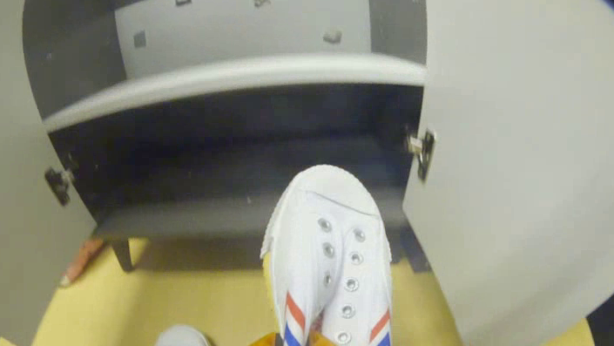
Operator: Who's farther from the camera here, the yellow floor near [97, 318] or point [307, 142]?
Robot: point [307, 142]
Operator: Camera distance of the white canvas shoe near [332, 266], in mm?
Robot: 141 millimetres
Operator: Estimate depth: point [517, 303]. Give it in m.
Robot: 0.135 metres
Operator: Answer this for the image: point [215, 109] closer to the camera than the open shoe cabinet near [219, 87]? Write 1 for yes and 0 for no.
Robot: 0
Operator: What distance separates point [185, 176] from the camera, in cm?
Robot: 44.9 centimetres
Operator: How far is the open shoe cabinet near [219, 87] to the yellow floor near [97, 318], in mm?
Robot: 426 millimetres
